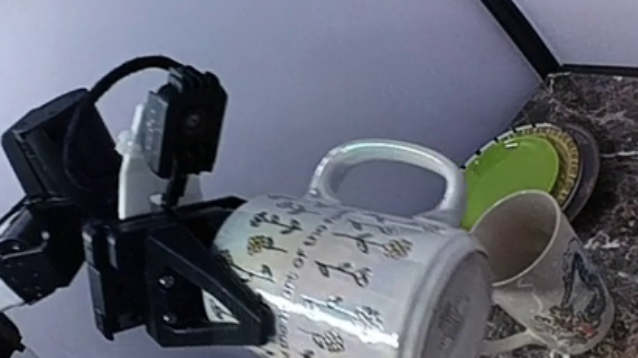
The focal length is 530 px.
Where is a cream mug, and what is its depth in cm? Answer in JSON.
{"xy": [378, 298], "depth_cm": 19.8}
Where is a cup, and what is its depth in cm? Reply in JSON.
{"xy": [548, 282], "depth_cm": 35.2}
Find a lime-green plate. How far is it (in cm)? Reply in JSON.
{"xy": [520, 162], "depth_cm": 59.1}
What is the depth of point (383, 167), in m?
0.766
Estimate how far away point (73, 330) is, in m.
0.726
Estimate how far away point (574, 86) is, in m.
0.675
